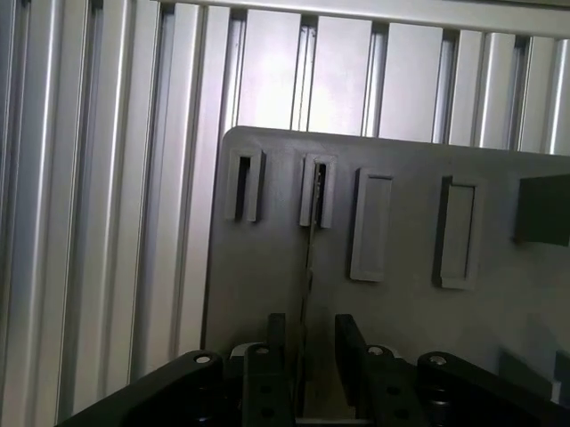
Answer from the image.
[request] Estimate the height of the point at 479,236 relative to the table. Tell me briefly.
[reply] It's 0.018 meters up.
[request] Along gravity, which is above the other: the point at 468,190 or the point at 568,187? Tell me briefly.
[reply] It's the point at 568,187.
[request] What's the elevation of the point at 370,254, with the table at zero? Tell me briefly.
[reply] It's 0.015 meters up.
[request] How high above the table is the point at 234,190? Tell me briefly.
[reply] It's 0.029 meters up.
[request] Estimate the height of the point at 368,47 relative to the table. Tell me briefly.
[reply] It's 0.000 meters up.
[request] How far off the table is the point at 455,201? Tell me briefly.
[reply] Its height is 0.015 meters.
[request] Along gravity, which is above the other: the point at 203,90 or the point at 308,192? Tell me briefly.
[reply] The point at 308,192 is higher.
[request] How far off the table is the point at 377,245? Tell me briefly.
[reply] It's 0.016 meters up.
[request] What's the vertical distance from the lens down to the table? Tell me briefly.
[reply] It's 0.197 meters up.
